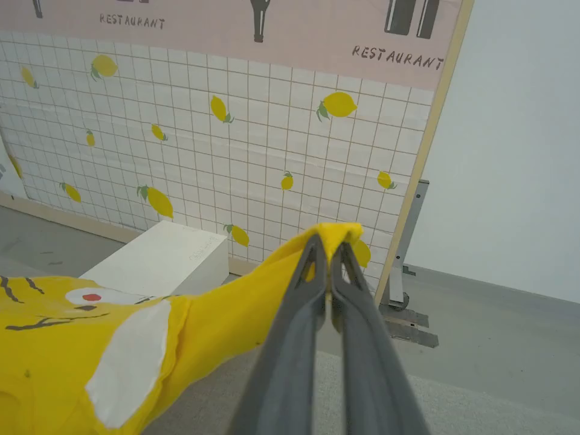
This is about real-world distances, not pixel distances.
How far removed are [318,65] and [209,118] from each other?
0.285 meters

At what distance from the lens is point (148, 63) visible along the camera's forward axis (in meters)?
0.708

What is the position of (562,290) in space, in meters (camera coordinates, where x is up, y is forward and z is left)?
(-0.219, 0.805, -0.816)

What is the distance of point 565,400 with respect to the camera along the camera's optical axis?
0.603 m

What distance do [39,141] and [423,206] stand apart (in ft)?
3.792

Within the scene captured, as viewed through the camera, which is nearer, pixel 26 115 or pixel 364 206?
pixel 364 206

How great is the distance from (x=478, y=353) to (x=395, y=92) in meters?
0.673

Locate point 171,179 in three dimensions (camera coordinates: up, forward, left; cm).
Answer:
(10.2, 84.7, 32.0)

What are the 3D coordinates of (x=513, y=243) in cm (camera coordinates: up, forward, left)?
(-7.6, 79.0, -63.9)

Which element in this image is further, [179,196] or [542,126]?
[179,196]

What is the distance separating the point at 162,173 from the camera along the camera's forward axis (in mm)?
844

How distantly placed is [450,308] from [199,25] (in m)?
0.971

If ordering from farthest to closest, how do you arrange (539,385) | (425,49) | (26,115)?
(26,115), (539,385), (425,49)

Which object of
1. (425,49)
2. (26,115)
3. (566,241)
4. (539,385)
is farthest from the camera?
(26,115)

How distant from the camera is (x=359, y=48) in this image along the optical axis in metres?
0.555

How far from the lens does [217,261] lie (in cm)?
85.5

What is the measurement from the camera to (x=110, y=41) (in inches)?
28.05

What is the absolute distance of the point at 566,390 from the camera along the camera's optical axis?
0.622 meters

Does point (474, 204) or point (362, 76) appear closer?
point (362, 76)

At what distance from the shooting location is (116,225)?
3.309 ft

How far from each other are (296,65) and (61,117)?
0.698m

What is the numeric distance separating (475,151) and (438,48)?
1.057ft

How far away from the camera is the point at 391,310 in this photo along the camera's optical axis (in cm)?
82.8
